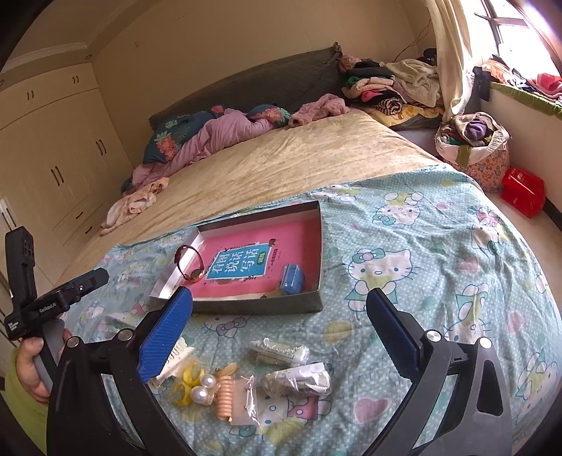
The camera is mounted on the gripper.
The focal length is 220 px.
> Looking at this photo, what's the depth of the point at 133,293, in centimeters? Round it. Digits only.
41
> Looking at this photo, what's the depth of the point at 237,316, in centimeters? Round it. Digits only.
29
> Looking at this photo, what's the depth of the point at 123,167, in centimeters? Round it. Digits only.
226
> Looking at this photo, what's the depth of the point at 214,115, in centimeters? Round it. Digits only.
161
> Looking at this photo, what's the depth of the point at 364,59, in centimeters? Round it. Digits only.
137
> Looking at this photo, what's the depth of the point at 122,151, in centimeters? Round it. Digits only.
224
